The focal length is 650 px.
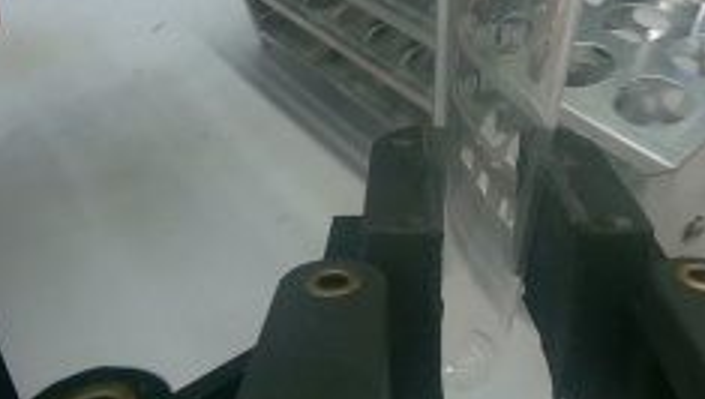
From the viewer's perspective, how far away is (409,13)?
203 millimetres

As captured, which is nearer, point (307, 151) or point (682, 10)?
point (682, 10)

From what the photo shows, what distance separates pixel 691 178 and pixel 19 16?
15.98 inches

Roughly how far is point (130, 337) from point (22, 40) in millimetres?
244

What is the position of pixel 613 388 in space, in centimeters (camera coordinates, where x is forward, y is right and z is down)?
(7.8, 3.3, 2.4)

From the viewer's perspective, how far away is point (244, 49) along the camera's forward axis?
344mm

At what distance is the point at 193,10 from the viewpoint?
0.384 metres

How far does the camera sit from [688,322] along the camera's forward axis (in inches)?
2.45

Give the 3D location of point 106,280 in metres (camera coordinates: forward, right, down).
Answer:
(0.257, -0.091, 0.030)

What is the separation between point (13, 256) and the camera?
278mm

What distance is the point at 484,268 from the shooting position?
90mm

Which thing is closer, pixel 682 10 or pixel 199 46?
pixel 682 10

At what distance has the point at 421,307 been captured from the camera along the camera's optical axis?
7.6cm

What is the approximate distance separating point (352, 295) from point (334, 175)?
19.8cm

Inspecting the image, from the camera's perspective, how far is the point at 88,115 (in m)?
0.334

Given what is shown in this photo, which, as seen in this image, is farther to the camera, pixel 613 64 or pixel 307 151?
pixel 307 151

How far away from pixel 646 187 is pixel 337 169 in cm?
14.4

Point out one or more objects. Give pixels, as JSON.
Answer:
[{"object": "empty tube", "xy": [502, 100]}]
